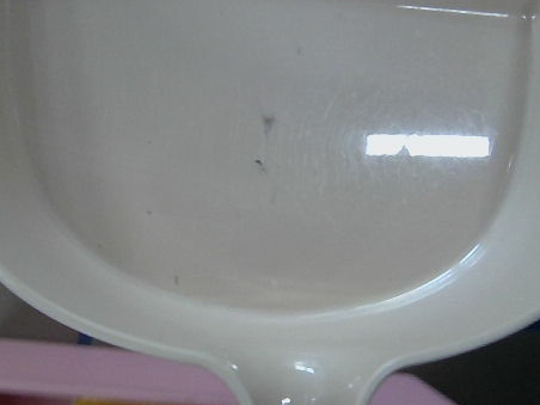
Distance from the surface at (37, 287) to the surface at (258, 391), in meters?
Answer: 0.070m
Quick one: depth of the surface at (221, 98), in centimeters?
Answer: The surface at (221, 98) sits about 21.6cm away.
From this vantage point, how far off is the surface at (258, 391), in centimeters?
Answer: Approximately 14.2cm.
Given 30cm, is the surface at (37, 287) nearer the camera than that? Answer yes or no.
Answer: yes
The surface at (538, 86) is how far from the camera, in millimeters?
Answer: That's 225mm.
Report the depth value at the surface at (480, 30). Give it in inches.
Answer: Depth: 8.9in.
